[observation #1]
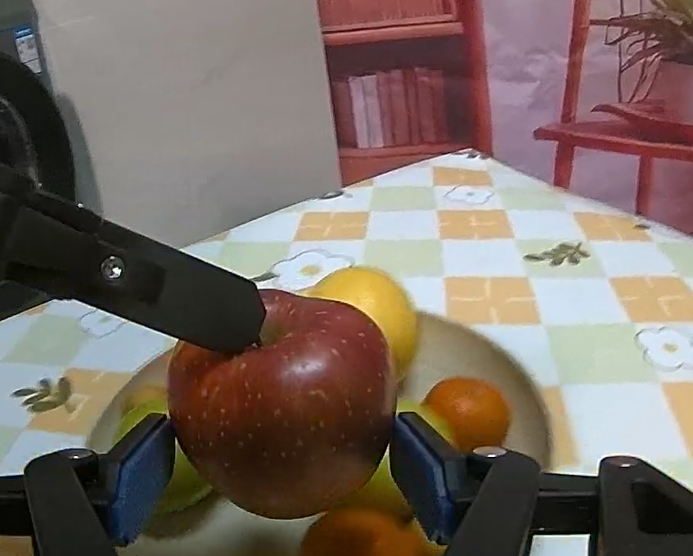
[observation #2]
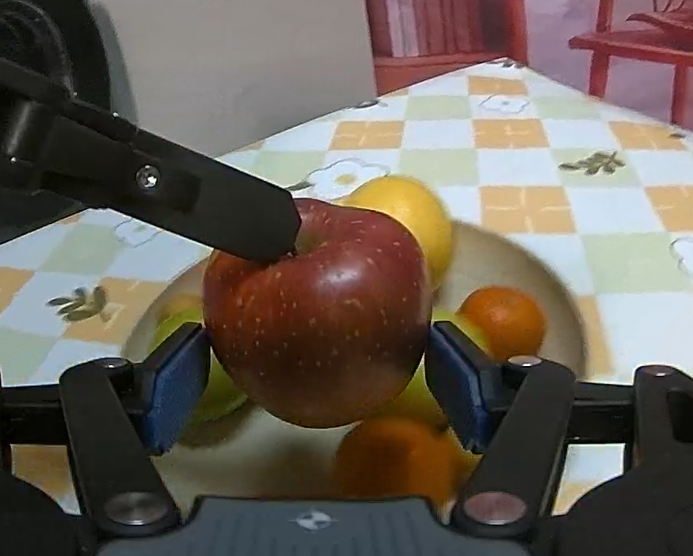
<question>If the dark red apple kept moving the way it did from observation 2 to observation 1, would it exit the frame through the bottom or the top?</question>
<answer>the bottom</answer>
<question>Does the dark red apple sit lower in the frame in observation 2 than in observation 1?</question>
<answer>no</answer>
